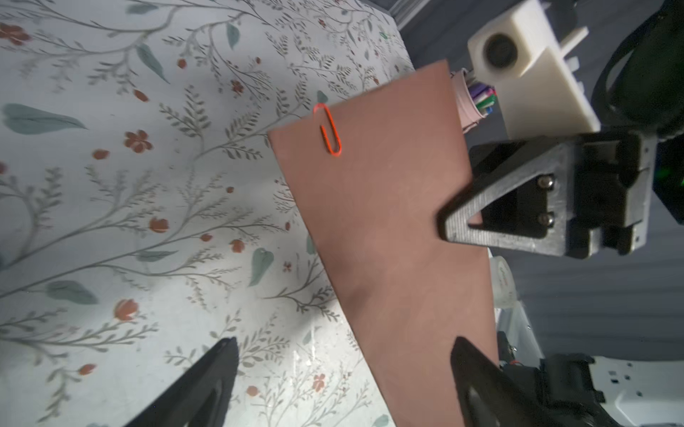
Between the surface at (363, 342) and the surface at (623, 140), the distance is 17.8 cm.
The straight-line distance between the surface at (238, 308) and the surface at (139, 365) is 6.4 cm.
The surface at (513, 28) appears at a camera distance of 13.1 cm.
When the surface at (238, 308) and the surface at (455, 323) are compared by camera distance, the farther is the surface at (238, 308).
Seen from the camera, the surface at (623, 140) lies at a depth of 13.2 cm.
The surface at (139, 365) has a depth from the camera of 14.7 cm.
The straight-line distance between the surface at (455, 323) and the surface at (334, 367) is 13.4 cm.
